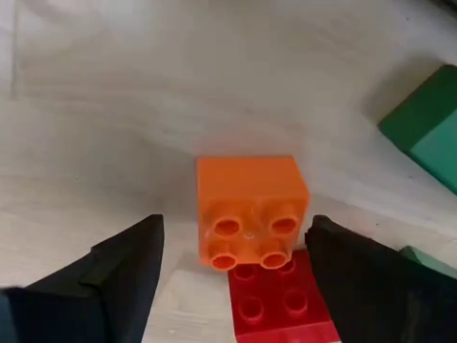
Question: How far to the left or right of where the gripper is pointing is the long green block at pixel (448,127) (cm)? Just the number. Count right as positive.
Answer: 5

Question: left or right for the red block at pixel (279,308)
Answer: right

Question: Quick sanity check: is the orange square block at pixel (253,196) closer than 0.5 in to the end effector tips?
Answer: no

